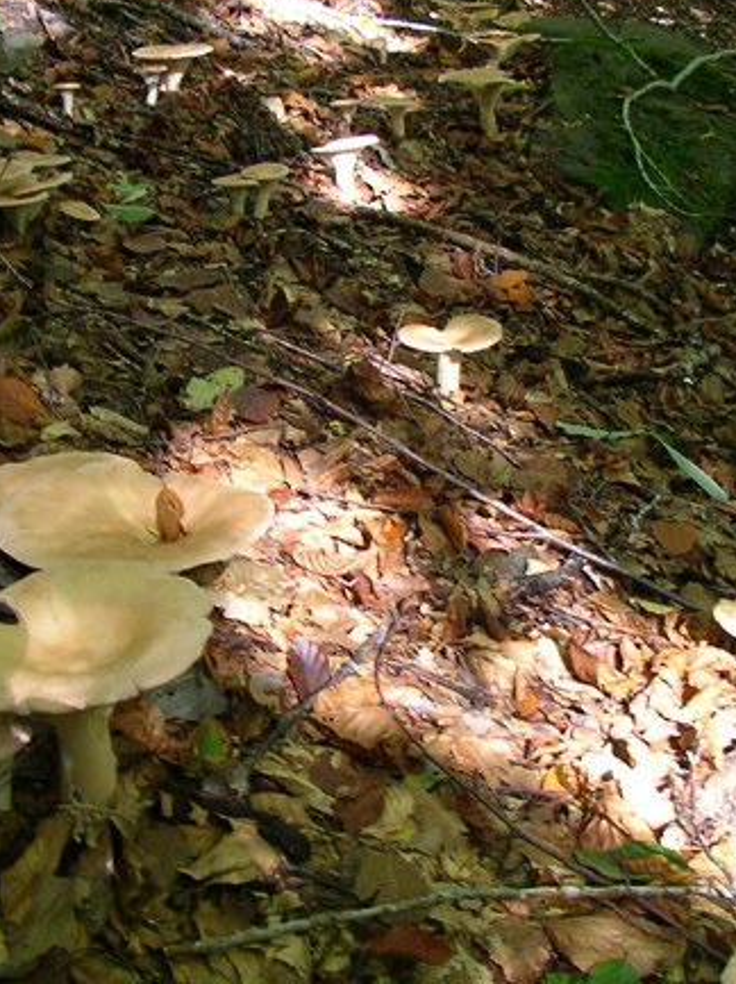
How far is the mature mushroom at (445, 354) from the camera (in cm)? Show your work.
Edges: (495, 319), (438, 394)
True span ≈ 9.6 cm
Span in pixels = √((495 − 438)² + (394 − 319)²) = 94 px
Focal length ≈ 1600 px
Depth = focal length × true span / span in pixels = 1600 × 9.6 / 94 = 163.4 cm
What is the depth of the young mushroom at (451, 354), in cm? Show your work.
Edges: (496, 320), (440, 395)
True span ≈ 9.6 cm
Span in pixels = √((496 − 440)² + (395 − 320)²) = 94 px
Depth = focal length × true span / span in pixels = 1600 × 9.6 / 94 = 163.4 cm
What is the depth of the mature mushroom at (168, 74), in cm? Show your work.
Edges: (131, 52), (212, 52)
True span ≈ 15.2 cm
Span in pixels = 212 − 131 = 81 px
Depth = focal length × true span / span in pixels = 1600 × 15.2 / 81 = 300.2 cm
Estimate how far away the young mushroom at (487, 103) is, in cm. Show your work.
Edges: (441, 73), (497, 137)
True span ≈ 13.9 cm
Span in pixels = √((497 − 441)² + (137 − 73)²) = 85 px
Depth = focal length × true span / span in pixels = 1600 × 13.9 / 85 = 261.6 cm
